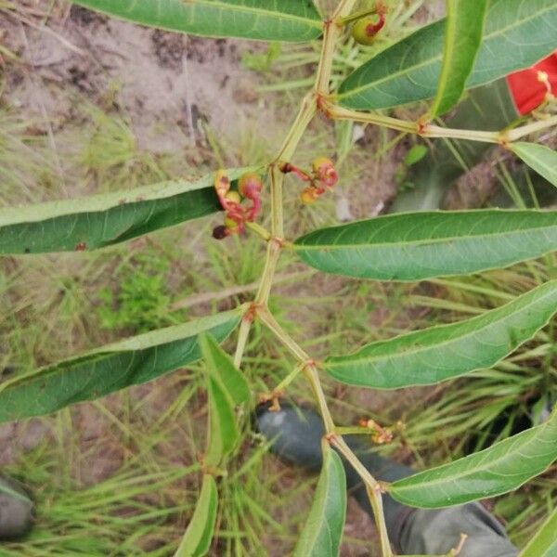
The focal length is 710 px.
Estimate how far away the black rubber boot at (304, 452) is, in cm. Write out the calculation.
Edges: (257, 405), (408, 514)
Real span ≈ 16.8 cm
Apparent span = √((408 - 257)² + (514 - 405)²) = 186 px
Distance from the camera = focal length × real span / apparent span = 710 × 16.8 / 186 = 64.1 cm
